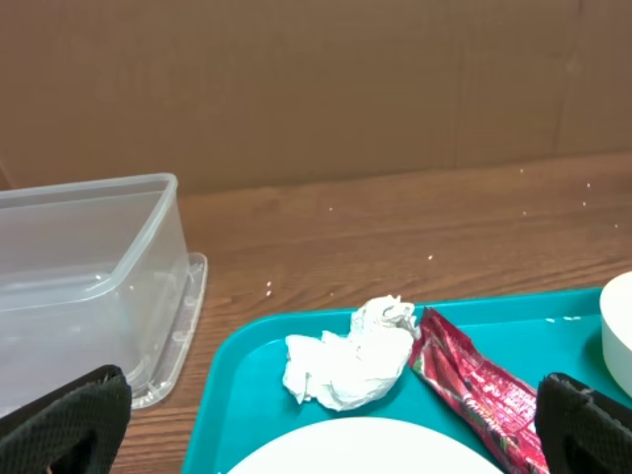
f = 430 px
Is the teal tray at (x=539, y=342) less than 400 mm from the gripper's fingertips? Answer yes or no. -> yes
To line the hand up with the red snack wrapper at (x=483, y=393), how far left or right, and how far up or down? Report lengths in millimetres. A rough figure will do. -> 91 mm right; 126 mm down
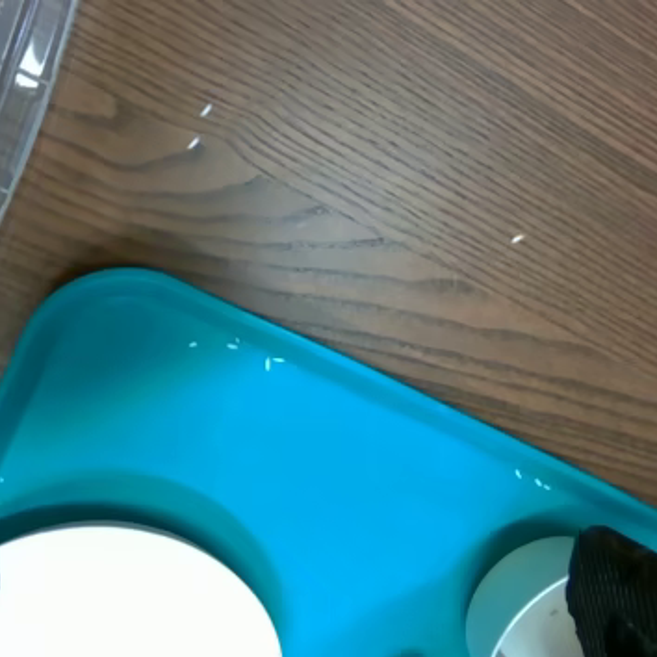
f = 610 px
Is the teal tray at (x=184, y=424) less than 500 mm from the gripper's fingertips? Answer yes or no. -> yes
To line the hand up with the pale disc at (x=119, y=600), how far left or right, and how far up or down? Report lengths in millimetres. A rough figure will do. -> 80 mm left; 171 mm down
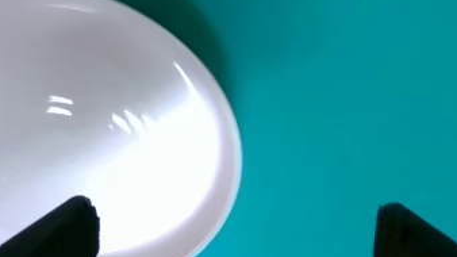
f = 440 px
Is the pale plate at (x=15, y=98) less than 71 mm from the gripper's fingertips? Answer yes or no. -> no
